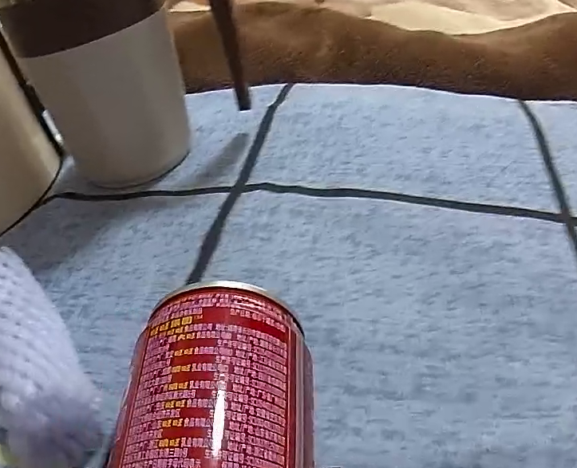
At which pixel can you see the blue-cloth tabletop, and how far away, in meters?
[484, 381], 0.148 meters

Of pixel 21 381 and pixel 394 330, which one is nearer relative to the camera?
pixel 21 381

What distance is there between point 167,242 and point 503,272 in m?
0.145

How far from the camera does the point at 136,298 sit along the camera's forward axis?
0.639ft

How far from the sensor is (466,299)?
0.579 feet

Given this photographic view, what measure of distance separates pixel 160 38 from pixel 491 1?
70.7 centimetres

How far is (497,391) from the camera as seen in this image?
0.144 meters

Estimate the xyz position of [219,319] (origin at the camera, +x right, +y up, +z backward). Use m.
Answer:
(-0.017, -0.021, -0.118)

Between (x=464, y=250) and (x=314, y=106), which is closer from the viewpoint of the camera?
(x=464, y=250)

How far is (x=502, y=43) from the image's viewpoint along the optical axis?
1.436 ft

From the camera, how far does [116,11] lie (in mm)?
209

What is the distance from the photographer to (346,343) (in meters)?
0.166

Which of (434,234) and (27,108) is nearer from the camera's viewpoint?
(434,234)

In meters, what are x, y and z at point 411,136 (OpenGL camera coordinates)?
(0.069, 0.056, -0.267)

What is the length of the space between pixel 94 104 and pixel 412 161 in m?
0.162

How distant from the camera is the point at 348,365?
158mm

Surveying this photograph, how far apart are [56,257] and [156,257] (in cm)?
5.7

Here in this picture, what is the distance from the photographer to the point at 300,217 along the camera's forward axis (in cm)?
22.2
